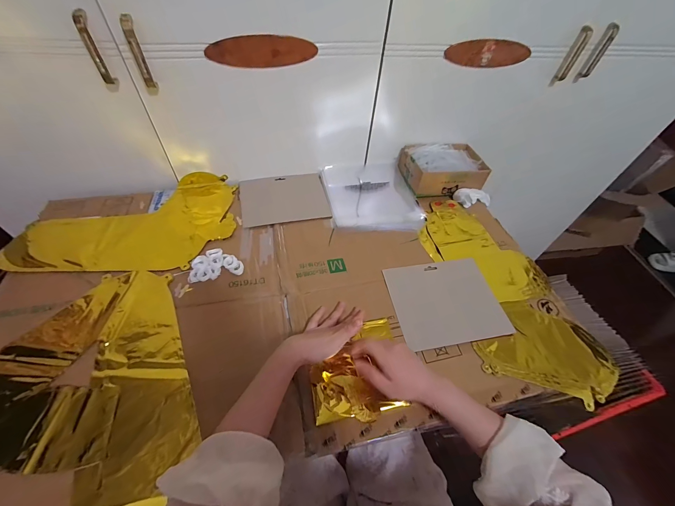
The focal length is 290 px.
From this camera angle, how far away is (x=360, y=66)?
604mm

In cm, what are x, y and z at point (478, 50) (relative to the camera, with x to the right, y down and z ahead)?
(29.5, -42.3, 60.4)

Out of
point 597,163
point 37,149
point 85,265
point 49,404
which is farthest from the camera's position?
point 597,163

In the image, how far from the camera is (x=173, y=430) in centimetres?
38.7

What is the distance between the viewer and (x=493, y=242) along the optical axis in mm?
638

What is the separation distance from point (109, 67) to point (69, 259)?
14.07 inches

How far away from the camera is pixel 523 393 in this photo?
0.456 m

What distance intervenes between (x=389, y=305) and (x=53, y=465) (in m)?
0.505

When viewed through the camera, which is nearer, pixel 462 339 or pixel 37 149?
pixel 462 339

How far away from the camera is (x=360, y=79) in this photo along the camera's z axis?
0.623m

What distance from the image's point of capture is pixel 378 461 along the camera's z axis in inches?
19.77

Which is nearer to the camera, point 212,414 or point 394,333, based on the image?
point 212,414

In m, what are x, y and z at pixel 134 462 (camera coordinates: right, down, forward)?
(-0.253, 0.262, 0.362)

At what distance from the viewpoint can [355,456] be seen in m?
0.535

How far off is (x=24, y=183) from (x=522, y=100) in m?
1.456

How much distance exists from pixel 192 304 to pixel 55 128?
1.599ft

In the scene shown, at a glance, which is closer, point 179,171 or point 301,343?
point 301,343

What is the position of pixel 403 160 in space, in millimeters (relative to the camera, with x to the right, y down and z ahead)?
(170, -235, 740)

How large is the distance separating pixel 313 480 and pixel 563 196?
1343mm

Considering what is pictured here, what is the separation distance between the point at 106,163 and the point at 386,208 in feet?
2.286

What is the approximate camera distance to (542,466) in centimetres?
33.4

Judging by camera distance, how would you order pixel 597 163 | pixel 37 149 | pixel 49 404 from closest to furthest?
pixel 49 404, pixel 37 149, pixel 597 163

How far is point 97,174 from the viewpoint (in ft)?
2.216
